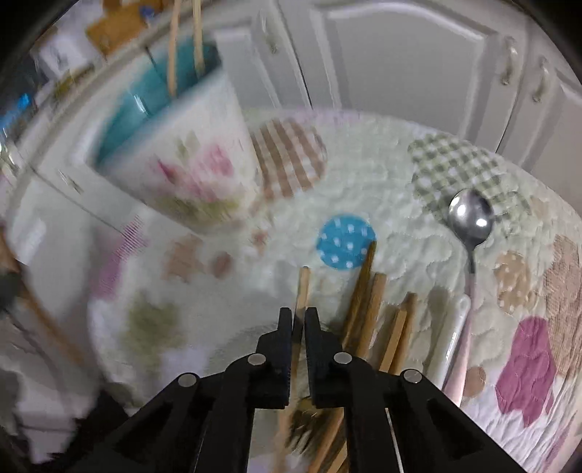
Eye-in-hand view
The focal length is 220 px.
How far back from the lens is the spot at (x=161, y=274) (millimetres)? Approximately 189 millimetres.
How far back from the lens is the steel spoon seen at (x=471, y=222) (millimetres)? Approximately 116 millimetres.
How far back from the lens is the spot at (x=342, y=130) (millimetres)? Approximately 195 millimetres.
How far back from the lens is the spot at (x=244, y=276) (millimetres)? Approximately 164 millimetres.
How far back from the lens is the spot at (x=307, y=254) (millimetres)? Approximately 157 millimetres.
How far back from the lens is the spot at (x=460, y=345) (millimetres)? Approximately 105 millimetres.
